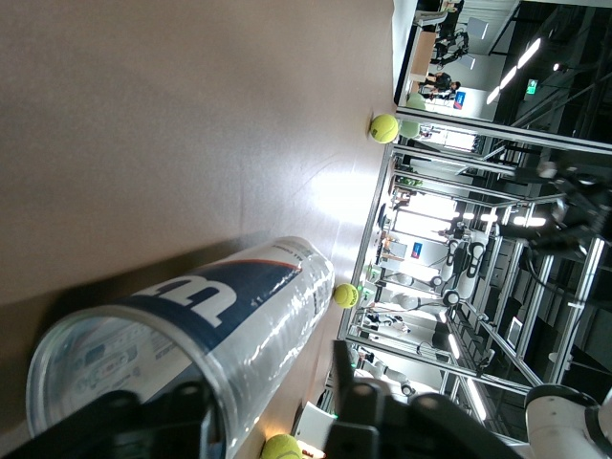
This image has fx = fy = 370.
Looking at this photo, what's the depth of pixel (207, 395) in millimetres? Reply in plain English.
Around 117 millimetres.

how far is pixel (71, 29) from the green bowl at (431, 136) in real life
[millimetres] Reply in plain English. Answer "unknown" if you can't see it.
unknown

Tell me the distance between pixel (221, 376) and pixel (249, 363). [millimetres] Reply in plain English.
Roughly 18 millimetres.

